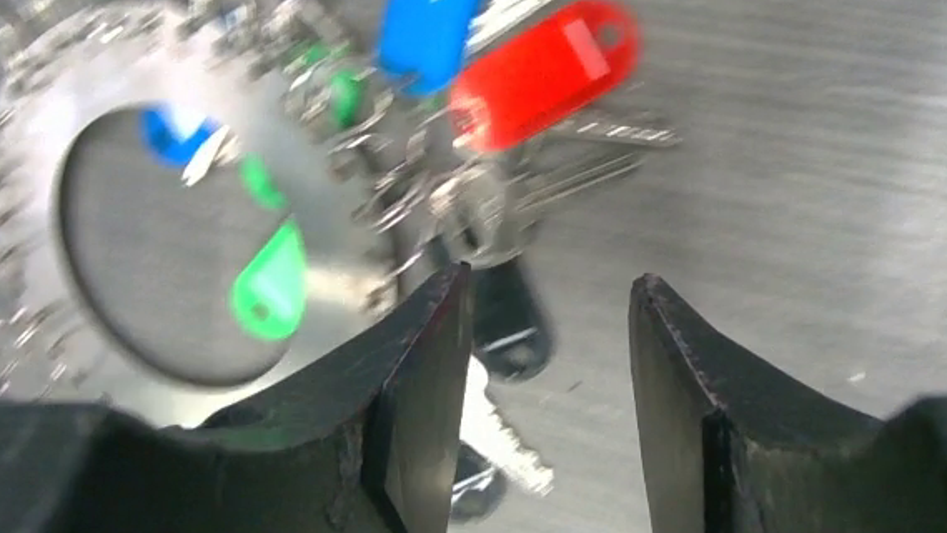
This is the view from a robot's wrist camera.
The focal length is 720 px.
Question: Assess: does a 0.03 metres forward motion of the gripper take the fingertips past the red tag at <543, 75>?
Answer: no

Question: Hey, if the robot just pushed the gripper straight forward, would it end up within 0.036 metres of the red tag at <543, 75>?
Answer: yes

